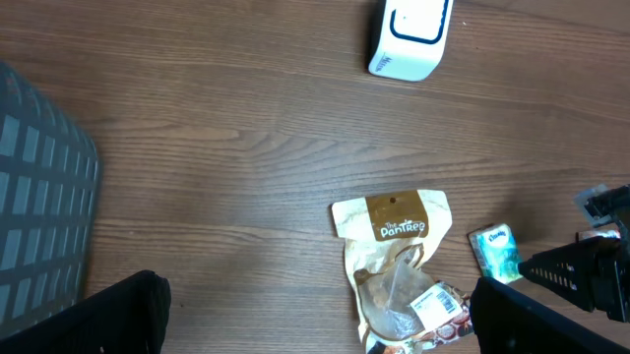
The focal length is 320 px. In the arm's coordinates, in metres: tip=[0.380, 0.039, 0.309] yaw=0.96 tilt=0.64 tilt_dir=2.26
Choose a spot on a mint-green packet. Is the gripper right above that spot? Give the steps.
Mint-green packet: at (493, 242)
Where the gripper would land: (265, 244)
Offset right in the image: about 0.307 m
Offset up in the image: about 0.004 m
Image right, in the arm's axes = (cos(yaw), sin(yaw)) = (cos(0.96), sin(0.96)) = (0.574, 0.819)
Image up, in the arm's axes = (-sin(yaw), cos(yaw)) = (-0.819, 0.574)
Move = offset right * image right + offset up * image up = 0.307 * (0.574, 0.819) + 0.004 * (-0.819, 0.574) = (0.173, 0.254) m
Target = tip + move = (0.380, 0.039) + (0.173, 0.254) = (0.553, 0.293) m
Distance to move = sqrt(0.173^2 + 0.254^2) = 0.307 m
Lined up (within 0.02 m)? 0.307 >= 0.02, so no
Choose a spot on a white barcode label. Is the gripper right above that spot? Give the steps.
White barcode label: at (436, 308)
Where the gripper would land: (265, 244)
Offset right in the image: about 0.194 m
Offset up in the image: about -0.069 m
Image right, in the arm's axes = (cos(yaw), sin(yaw)) = (cos(0.96), sin(0.96)) = (0.574, 0.819)
Image up, in the arm's axes = (-sin(yaw), cos(yaw)) = (-0.819, 0.574)
Move = offset right * image right + offset up * image up = 0.194 * (0.574, 0.819) + (-0.069) * (-0.819, 0.574) = (0.168, 0.119) m
Target = tip + move = (0.380, 0.039) + (0.168, 0.119) = (0.548, 0.158) m
Distance to move = sqrt(0.168^2 + 0.119^2) = 0.206 m
Lined up (within 0.02 m)? 0.206 >= 0.02, so no
